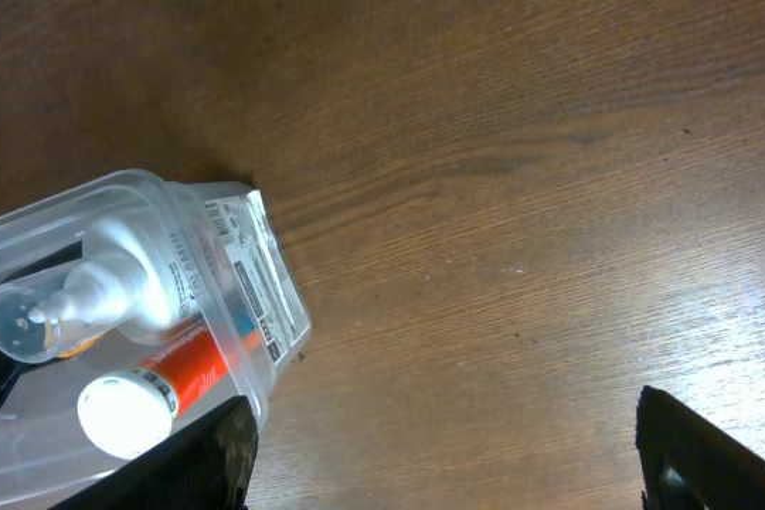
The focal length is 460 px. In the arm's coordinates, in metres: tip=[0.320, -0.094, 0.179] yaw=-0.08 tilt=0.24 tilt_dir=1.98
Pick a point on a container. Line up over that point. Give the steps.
Container: pixel (43, 461)
Spot straight below the gripper: (466, 245)
Offset right in the image ≈ -0.333 m
Offset up in the image ≈ -0.188 m
Image right, in the arm's axes = (cos(yaw), sin(yaw)) = (cos(-0.08), sin(-0.08)) = (0.997, -0.080)
Image up, in the arm's axes = (-sin(yaw), cos(yaw)) = (0.080, 0.997)
Move = offset right * image right + offset up * image up = -0.333 * (0.997, -0.080) + (-0.188) * (0.080, 0.997) = (-0.347, -0.161) m
Goal = tip + move = (0.320, -0.094) + (-0.347, -0.161) = (-0.027, -0.255) m
Distance to move = sqrt((-0.347)^2 + (-0.161)^2) = 0.383 m
Already lined up (within 0.02 m)? 0.383 >= 0.02, so no
